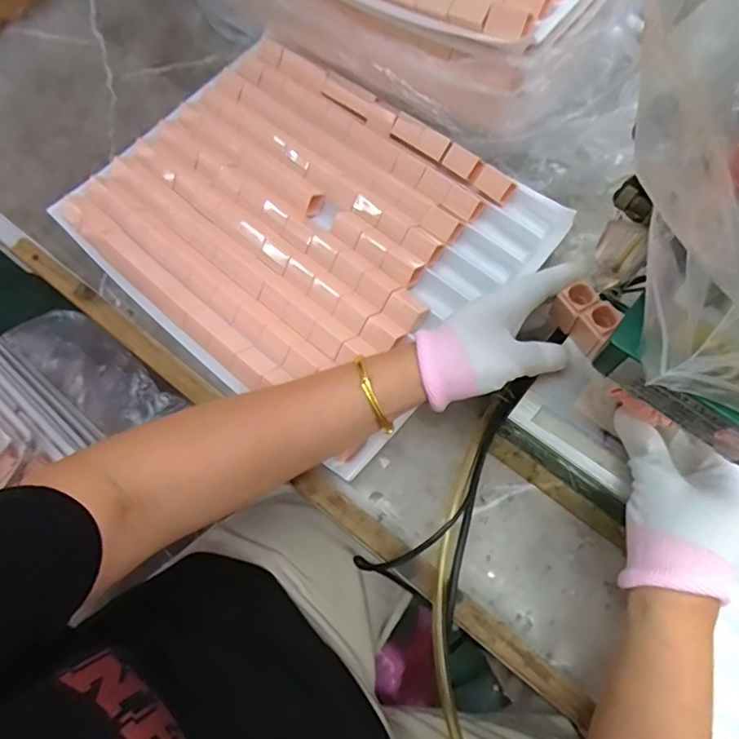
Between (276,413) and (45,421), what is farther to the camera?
(45,421)

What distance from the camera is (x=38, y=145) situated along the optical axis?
56.1cm

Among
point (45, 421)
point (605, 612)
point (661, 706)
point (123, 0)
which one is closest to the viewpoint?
point (661, 706)

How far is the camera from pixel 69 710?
219 millimetres

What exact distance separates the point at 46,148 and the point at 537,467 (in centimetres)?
59.6

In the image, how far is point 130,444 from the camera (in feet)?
1.056

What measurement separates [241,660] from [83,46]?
27.13 inches

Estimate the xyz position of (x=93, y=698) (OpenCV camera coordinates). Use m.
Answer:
(-0.120, 0.143, 0.229)

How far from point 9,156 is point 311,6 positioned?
1.119 ft

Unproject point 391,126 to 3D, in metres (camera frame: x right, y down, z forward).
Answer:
(0.022, -0.238, 0.516)

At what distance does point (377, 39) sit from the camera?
0.462 meters

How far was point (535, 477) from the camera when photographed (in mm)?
411

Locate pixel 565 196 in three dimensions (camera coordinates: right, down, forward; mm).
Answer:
(180, -158, 484)

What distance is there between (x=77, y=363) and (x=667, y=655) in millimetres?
695

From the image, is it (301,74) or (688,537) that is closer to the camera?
(688,537)

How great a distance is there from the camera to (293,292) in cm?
45.6

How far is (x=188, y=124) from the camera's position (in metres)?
0.541

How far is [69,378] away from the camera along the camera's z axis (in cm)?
68.5

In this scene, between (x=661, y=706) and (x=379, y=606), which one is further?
(x=379, y=606)

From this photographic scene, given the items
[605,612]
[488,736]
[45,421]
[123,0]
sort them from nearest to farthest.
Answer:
[605,612]
[488,736]
[45,421]
[123,0]

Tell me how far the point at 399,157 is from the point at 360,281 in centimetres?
13.9

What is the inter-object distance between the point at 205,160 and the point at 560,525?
462mm

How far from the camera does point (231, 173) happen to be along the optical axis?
0.512m
